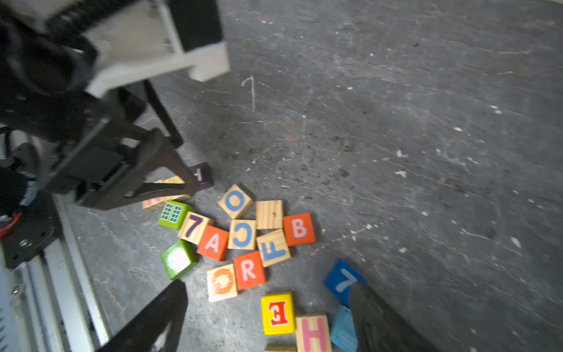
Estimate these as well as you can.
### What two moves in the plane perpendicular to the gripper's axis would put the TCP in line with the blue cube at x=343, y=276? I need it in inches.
right: 2.7 inches, then down: 3.0 inches

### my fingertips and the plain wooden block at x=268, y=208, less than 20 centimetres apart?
yes

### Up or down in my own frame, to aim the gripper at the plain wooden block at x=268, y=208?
down

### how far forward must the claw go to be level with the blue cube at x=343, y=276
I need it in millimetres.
66 millimetres

